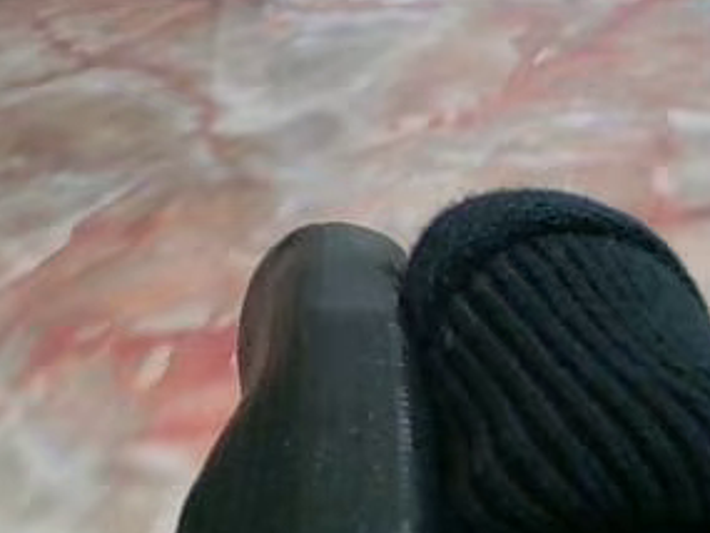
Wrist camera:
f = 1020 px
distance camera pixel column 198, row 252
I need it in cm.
Its depth is about 47.4 centimeters.
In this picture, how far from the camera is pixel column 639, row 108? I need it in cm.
Approximately 53.6 centimeters.
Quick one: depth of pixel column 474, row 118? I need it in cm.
It's about 56.3 centimeters away.
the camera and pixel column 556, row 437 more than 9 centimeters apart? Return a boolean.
false
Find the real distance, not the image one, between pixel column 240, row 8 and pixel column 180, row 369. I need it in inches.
Roughly 21.8 inches.
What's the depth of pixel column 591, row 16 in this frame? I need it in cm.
Estimated at 69.4 centimeters.
